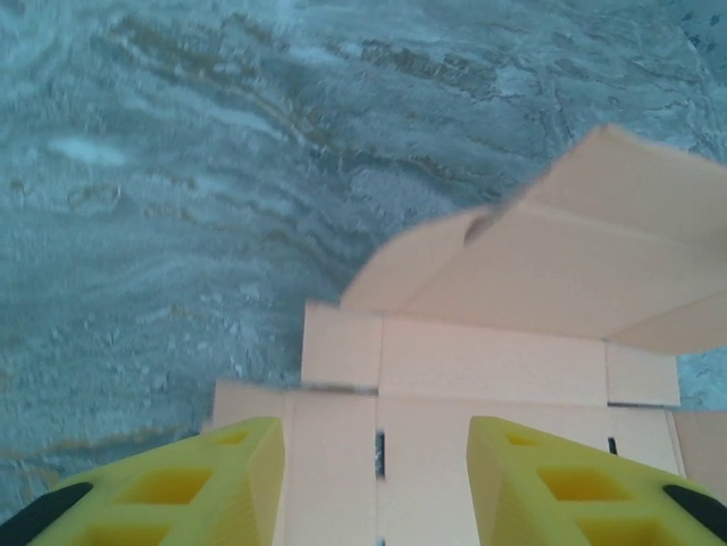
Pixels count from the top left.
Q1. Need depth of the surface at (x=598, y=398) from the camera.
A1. about 0.256 meters

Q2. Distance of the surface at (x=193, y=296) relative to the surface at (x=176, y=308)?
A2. about 0.009 meters

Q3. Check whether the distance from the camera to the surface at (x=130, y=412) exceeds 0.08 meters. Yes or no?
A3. yes

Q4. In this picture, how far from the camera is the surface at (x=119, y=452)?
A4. about 0.173 meters

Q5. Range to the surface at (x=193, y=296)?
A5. about 0.208 meters

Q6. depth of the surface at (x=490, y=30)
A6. about 0.392 meters

